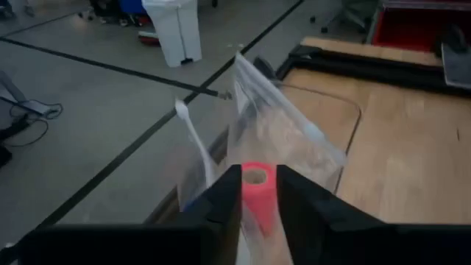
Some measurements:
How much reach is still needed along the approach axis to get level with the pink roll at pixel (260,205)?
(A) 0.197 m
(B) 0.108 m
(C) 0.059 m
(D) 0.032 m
(B) 0.108 m
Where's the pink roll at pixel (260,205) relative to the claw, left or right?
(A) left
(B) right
(B) right
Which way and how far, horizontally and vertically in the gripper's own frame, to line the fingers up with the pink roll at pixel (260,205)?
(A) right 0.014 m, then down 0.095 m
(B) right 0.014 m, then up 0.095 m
(A) right 0.014 m, then down 0.095 m
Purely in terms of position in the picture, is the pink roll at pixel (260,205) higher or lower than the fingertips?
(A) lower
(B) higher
(A) lower
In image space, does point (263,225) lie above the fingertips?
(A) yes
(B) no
(B) no
